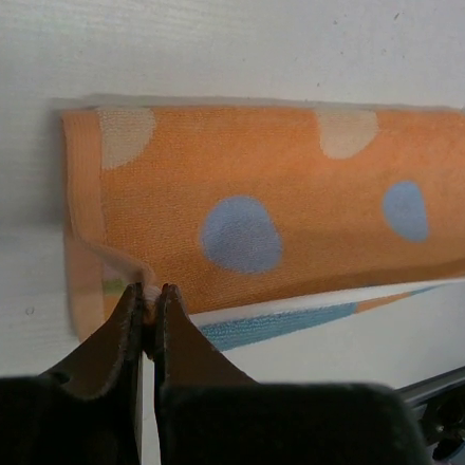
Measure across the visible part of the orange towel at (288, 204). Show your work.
Physical span: about 10.9 cm
Endpoints: (285, 108), (291, 296)
Span in pixels = sqrt((291 - 285)^2 + (296 - 108)^2) = 188 px
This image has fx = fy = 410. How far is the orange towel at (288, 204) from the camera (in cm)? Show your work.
Distance from the camera = focal length * physical span / span in pixels = 410 * 10.9 / 188 = 23.8 cm
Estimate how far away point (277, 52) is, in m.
0.199
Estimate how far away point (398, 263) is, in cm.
29.3
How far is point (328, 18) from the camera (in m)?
0.204
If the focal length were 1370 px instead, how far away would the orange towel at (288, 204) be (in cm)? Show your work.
Distance from the camera = focal length * physical span / span in pixels = 1370 * 10.9 / 188 = 79.4 cm
